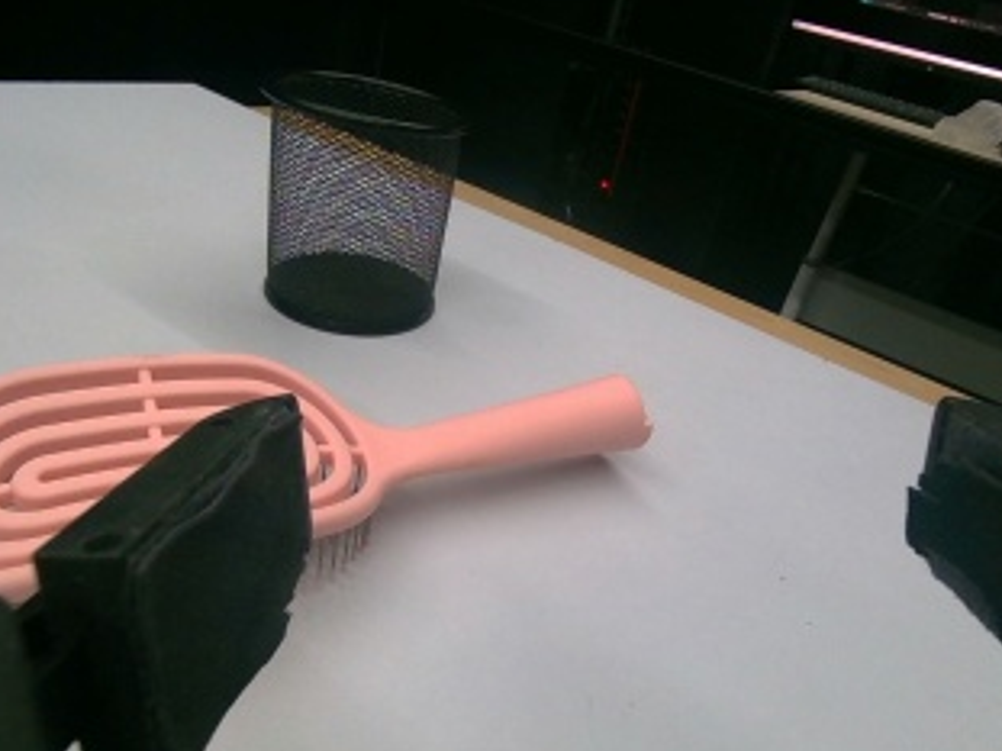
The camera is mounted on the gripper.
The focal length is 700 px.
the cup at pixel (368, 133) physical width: 7.7 cm.
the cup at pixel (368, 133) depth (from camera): 27.7 cm.
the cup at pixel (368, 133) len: 12.5 cm.
